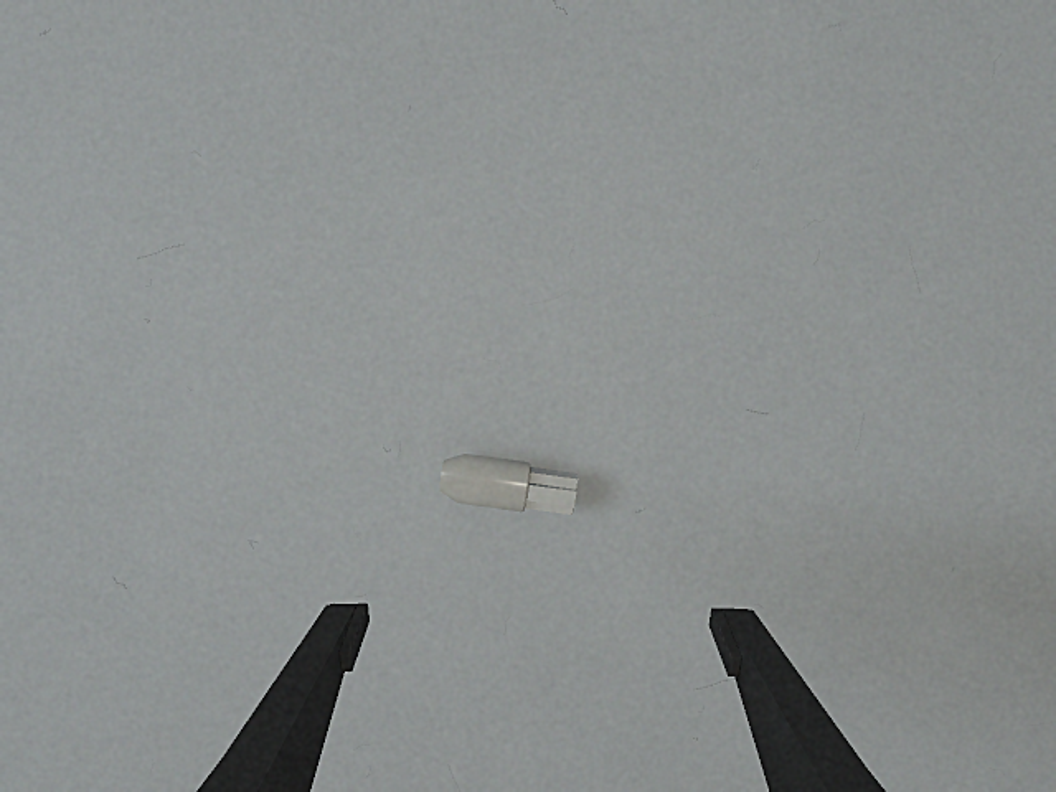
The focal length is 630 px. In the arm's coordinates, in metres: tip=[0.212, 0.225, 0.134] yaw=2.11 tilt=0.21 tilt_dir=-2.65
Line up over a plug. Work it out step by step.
Plug: pixel (507, 484)
Where the gripper would land: (534, 501)
Error right in the picture ~ -0.009 m
Error up in the picture ~ 0.010 m
Picture right, in the arm's axes = (cos(yaw), sin(yaw)) = (cos(2.11), sin(2.11)) = (-0.513, 0.858)
Picture up, in the arm's axes = (-sin(yaw), cos(yaw)) = (-0.858, -0.513)
Move = error right * picture right + error up * picture up = -0.009 * (-0.513, 0.858) + 0.010 * (-0.858, -0.513) = (-0.004, -0.013) m
Goal = tip + move = (0.212, 0.225) + (-0.004, -0.013) = (0.208, 0.212) m
Distance to move = sqrt((-0.004)**2 + (-0.013)**2) = 0.014 m
Lined up to begin with (within 0.02 m)? 0.014 < 0.02, so yes
